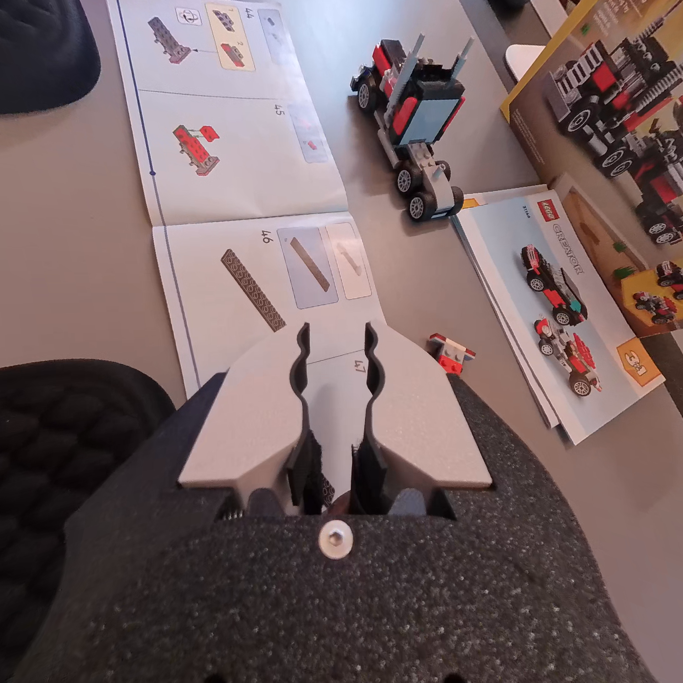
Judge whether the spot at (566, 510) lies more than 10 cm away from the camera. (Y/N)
N
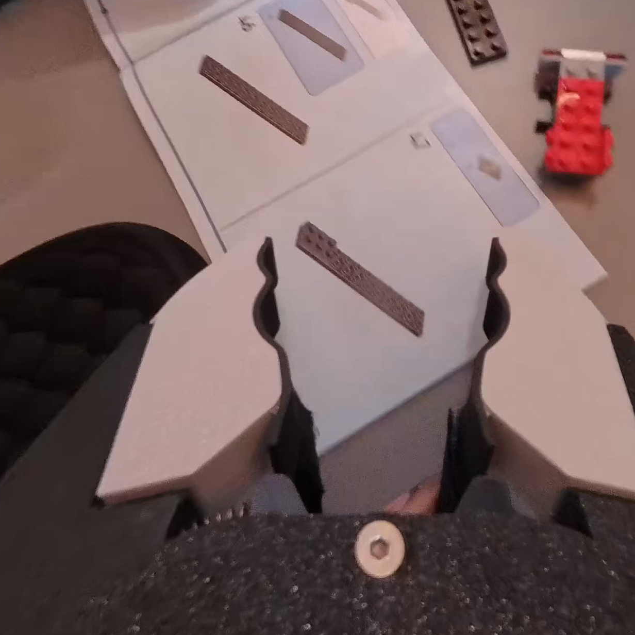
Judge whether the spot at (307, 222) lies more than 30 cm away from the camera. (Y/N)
N
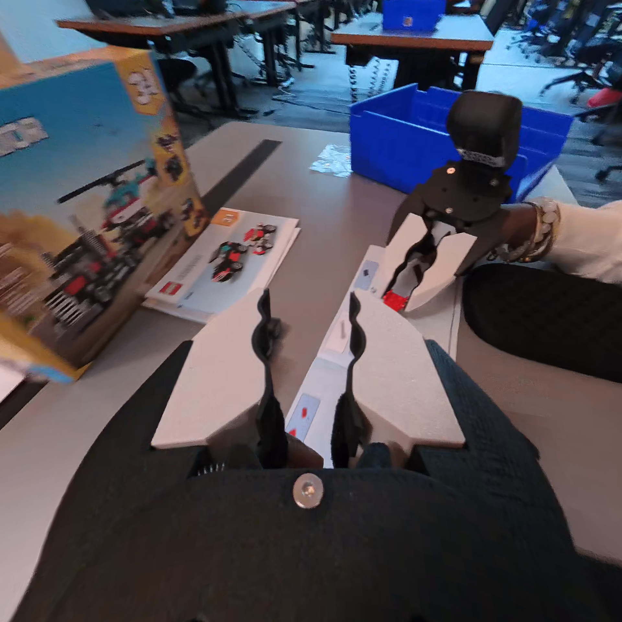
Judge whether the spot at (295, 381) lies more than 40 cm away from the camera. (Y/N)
N
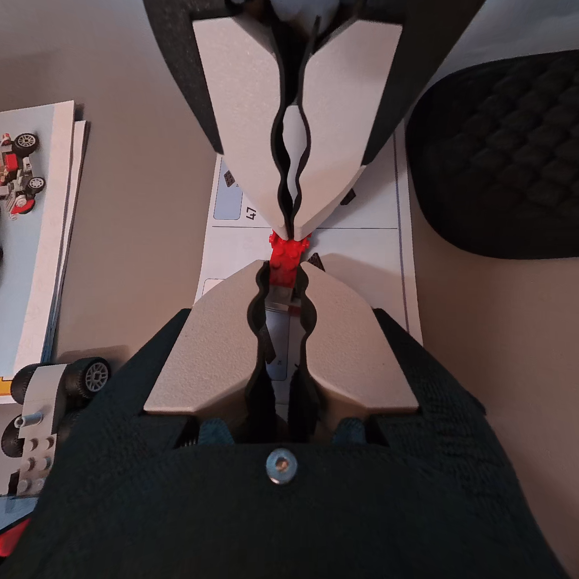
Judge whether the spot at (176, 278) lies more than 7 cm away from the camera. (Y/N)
Y
